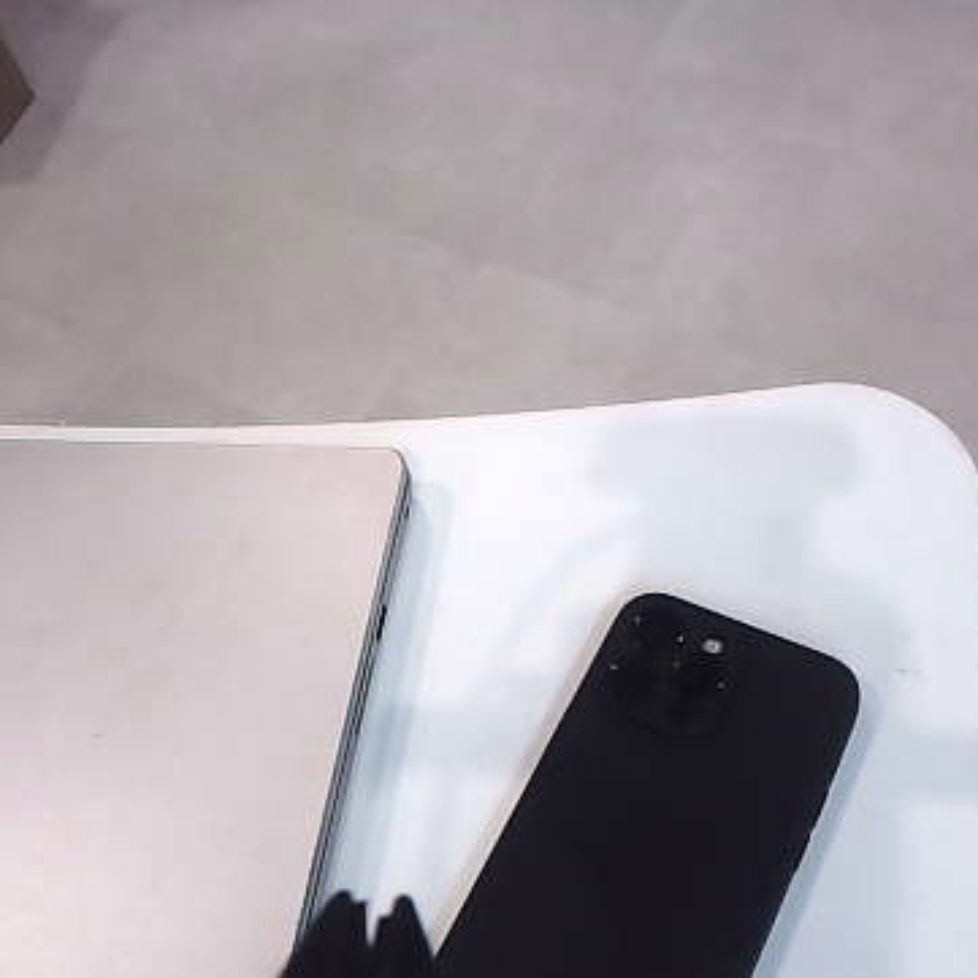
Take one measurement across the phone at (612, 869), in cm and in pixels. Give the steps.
Actual size ≈ 7.9 cm
Edge pixels: (506, 824), (768, 936)
Apparent size = √((768 - 506)² + (936 - 824)²) = 285 px
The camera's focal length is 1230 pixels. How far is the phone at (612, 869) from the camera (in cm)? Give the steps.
Depth = focal length · actual size / apparent size = 1230 · 7.9 / 285 = 34.1 cm
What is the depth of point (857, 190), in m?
1.443
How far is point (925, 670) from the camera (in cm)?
38.4
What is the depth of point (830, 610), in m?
0.401
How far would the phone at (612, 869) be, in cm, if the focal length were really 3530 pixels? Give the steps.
Depth = focal length · actual size / apparent size = 3530 · 7.9 / 285 = 97.8 cm
